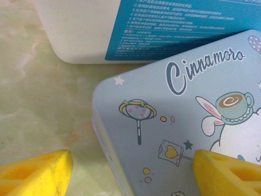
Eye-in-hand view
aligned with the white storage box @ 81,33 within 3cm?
no
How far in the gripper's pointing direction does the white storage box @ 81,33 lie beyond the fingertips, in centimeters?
roughly 4.5cm
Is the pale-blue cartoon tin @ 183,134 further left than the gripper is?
no
